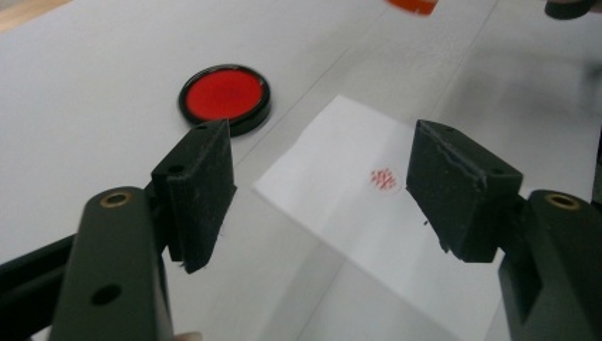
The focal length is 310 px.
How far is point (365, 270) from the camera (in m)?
0.167
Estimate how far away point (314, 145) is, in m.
0.217
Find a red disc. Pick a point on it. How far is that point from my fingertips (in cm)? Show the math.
Where the fingertips would meet: pixel (314, 157), depth ≈ 10.8 cm
Red disc: pixel (225, 94), depth ≈ 23.0 cm
Ahead = object depth - fingertip depth = 23.0 - 10.8 = 12.2 cm
Right of the fingertips ≈ -6.1 cm
Down from the fingertips ≈ -5.2 cm
Distance = sqrt(ahead^2 + right^2 + down^2) = sqrt(12.2^2 + (-6.1)^2 + (-5.2)^2) = 14.6 cm
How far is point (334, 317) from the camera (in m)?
0.153
